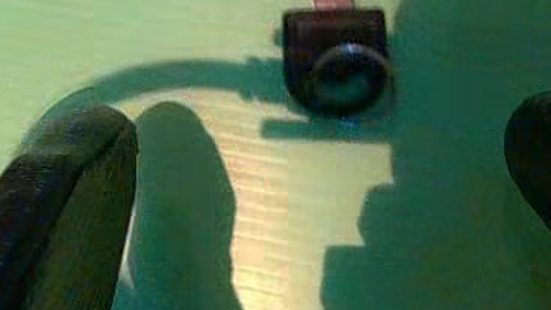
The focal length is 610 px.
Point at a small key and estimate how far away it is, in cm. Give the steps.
Location: (336, 41)
Edge pixels: (283, 21), (382, 11)
Span in the image = √((382 − 283)² + (21 − 11)²) = 100 px
Real span ≈ 1.9 cm
Distance = focal length × real span ÷ span in the image = 610 × 1.9 ÷ 100 = 11.6 cm
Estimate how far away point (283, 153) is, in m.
0.117
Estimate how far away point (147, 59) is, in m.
0.124
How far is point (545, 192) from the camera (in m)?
0.093
